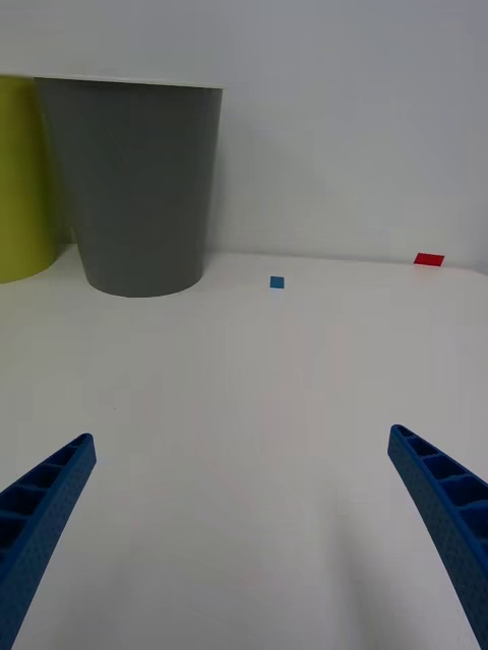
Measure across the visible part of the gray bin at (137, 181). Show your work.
True span: about 22.5 cm
Opposite edges: (115, 294), (129, 83)
Apparent span = sqrt((129 - 115)^2 + (294 - 83)^2) = 211 px
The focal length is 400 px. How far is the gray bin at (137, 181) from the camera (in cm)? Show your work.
Distance from the camera = focal length * true span / apparent span = 400 * 22.5 / 211 = 42.7 cm
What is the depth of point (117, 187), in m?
0.405
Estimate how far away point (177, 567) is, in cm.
21.4
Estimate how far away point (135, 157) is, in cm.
39.0
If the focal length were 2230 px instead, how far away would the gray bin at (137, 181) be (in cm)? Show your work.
Distance from the camera = focal length * true span / apparent span = 2230 * 22.5 / 211 = 237.8 cm
